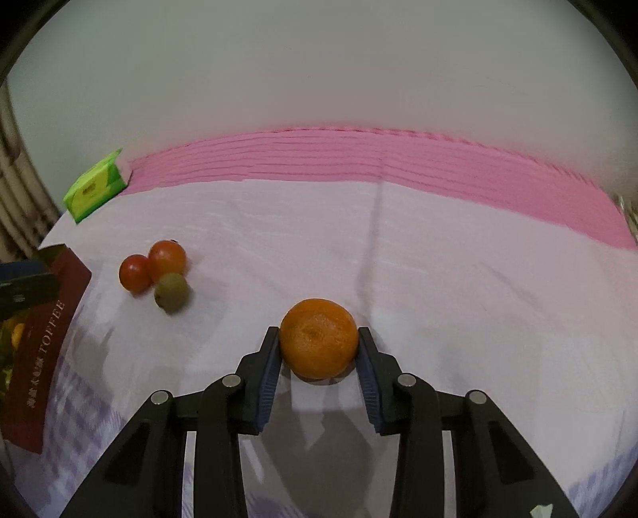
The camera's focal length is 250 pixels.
farther object (the surface at column 164, row 201 | the surface at column 385, row 251) = the surface at column 164, row 201
the surface at column 374, row 310 z-depth = 138 millimeters
lens-to-surface at column 310, row 119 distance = 314 millimeters
depth margin the surface at column 335, row 205 over the surface at column 280, row 312 = 55 millimeters
